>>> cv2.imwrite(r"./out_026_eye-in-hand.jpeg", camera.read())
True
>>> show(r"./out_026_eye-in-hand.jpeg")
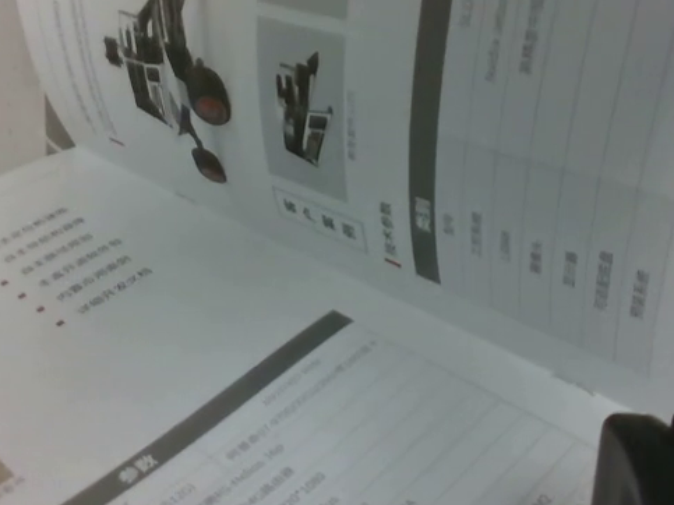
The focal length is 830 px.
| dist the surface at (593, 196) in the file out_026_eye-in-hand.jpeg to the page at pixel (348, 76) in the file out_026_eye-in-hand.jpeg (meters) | 0.07 |
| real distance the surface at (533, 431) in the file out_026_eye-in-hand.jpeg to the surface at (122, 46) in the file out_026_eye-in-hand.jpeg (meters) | 0.17 |
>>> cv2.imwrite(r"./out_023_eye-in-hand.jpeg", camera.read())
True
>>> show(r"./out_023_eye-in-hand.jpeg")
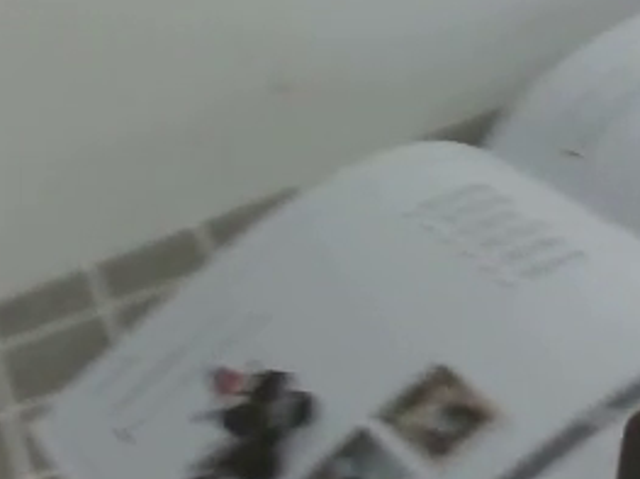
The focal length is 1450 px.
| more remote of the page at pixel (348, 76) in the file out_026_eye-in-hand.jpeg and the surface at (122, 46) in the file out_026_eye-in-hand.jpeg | surface at (122, 46) in the file out_026_eye-in-hand.jpeg |
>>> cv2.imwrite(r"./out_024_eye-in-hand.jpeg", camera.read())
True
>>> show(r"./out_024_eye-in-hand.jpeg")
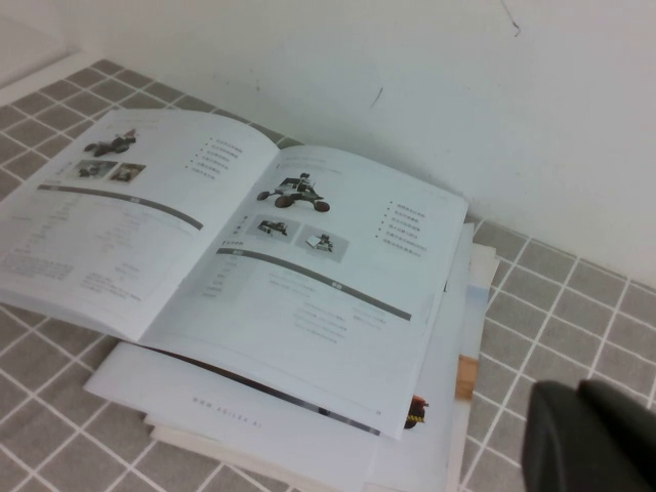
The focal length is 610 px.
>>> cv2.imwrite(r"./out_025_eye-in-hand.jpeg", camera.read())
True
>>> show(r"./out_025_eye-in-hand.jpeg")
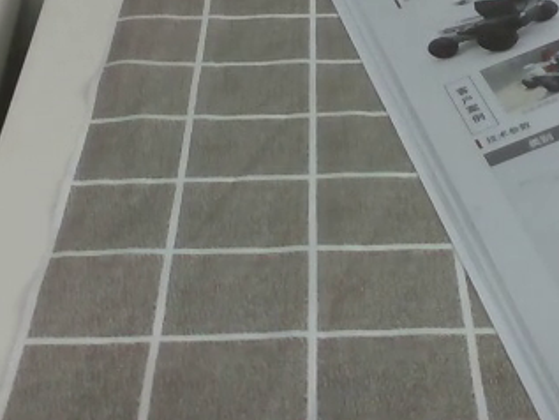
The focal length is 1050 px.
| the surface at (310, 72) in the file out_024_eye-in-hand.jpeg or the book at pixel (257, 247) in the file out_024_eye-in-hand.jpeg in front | book at pixel (257, 247) in the file out_024_eye-in-hand.jpeg |
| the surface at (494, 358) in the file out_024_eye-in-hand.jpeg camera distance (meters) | 0.51 |
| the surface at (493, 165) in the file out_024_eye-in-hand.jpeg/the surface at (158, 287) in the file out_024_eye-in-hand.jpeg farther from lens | surface at (493, 165) in the file out_024_eye-in-hand.jpeg |
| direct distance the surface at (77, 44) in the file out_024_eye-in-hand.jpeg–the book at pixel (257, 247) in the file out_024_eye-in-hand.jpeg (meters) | 0.47 |
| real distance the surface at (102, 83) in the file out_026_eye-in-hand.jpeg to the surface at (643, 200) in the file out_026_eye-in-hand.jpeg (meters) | 0.19 |
